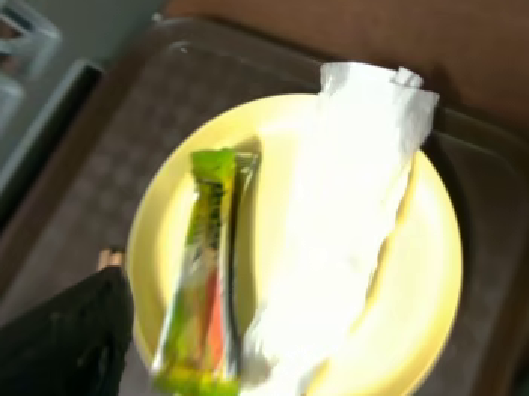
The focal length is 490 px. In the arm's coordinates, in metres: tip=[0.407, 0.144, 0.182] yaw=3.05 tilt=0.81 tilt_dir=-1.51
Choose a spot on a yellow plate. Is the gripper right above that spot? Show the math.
Yellow plate: at (383, 362)
Where the gripper would land: (389, 317)
Error right in the image ≈ -0.003 m
Error up in the image ≈ -0.021 m
Image right, in the arm's axes = (cos(yaw), sin(yaw)) = (cos(3.05), sin(3.05)) = (-0.996, 0.091)
Image up, in the arm's axes = (-sin(yaw), cos(yaw)) = (-0.091, -0.996)
Move = error right × image right + error up × image up = -0.003 × (-0.996, 0.091) + (-0.021) × (-0.091, -0.996) = (0.005, 0.021) m
New position = tip + move = (0.407, 0.144) + (0.005, 0.021) = (0.412, 0.165) m
Distance to move = √(0.005² + 0.021²) = 0.022 m
Lined up (within 0.02 m)? 0.022 ≥ 0.02, so no
